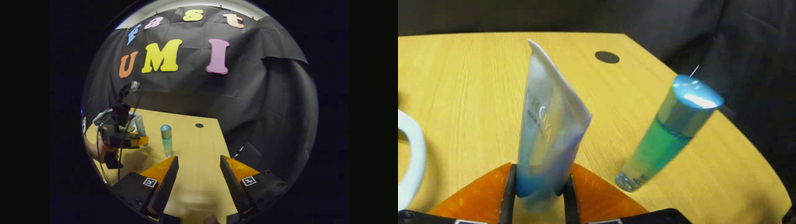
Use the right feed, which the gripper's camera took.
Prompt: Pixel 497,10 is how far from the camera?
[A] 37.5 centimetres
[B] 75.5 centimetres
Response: A

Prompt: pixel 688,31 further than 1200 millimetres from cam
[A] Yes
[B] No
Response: B

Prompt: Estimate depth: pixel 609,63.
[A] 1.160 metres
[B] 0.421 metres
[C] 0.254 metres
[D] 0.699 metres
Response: B

